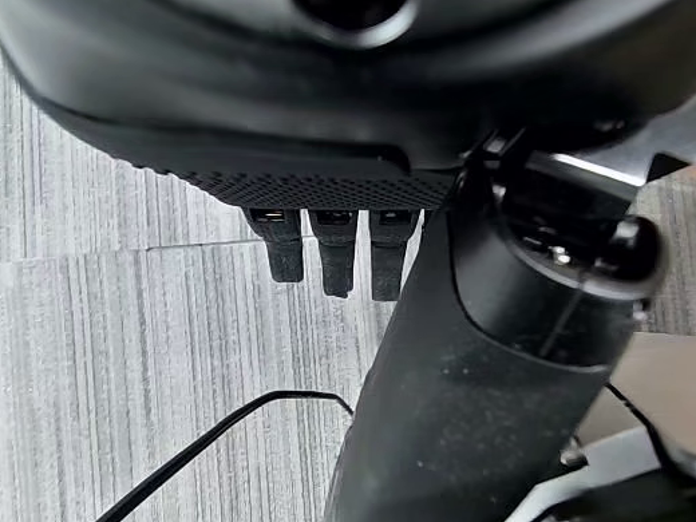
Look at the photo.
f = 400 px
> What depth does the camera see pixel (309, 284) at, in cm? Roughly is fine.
60 centimetres
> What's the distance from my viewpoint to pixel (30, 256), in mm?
643 millimetres
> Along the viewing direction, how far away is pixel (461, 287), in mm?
60 millimetres
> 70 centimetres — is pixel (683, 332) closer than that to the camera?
yes
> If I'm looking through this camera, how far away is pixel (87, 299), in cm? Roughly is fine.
63 centimetres
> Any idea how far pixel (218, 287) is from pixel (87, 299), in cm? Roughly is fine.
20 centimetres
